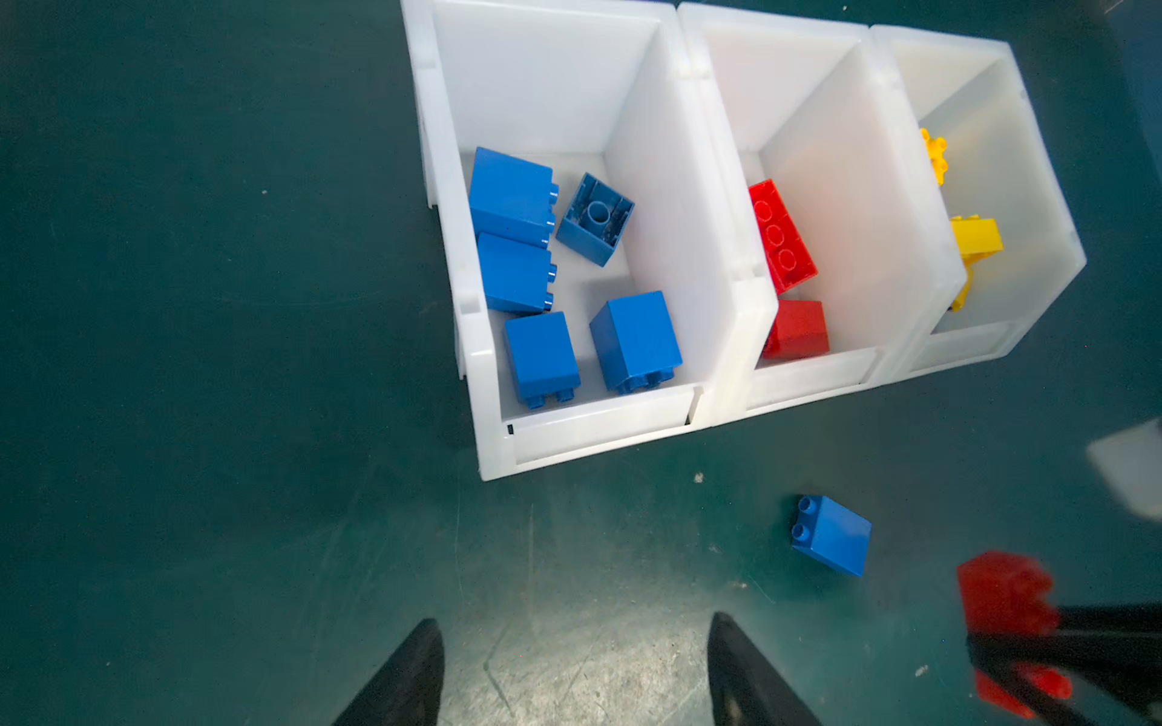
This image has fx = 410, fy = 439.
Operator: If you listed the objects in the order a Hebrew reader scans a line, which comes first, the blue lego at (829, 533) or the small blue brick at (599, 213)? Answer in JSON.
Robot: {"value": "the blue lego"}
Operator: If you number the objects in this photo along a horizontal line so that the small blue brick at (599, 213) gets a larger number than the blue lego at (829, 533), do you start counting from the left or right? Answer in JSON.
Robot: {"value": "right"}
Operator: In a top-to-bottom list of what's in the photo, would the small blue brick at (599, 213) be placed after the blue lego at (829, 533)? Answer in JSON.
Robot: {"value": "no"}
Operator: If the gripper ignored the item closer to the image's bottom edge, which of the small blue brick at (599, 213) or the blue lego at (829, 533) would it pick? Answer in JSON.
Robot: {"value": "the small blue brick"}
